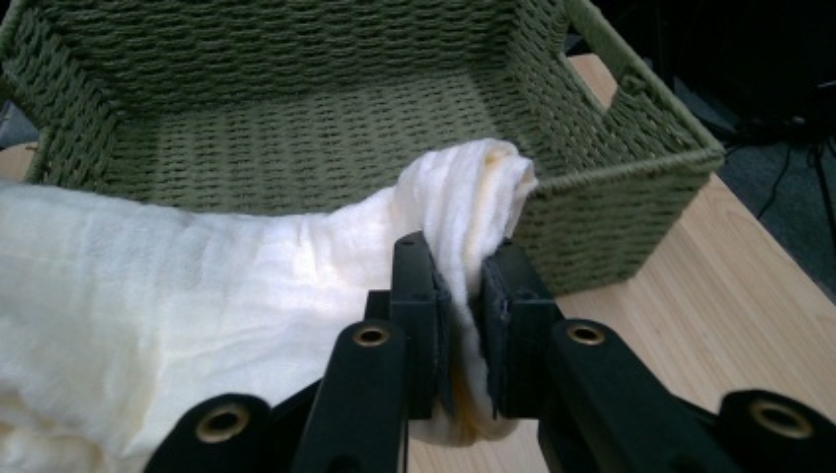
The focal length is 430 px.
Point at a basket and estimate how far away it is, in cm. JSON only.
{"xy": [245, 107], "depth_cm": 40.0}
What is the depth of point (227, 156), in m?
0.367
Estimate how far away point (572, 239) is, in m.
0.234
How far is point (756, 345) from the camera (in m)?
0.275
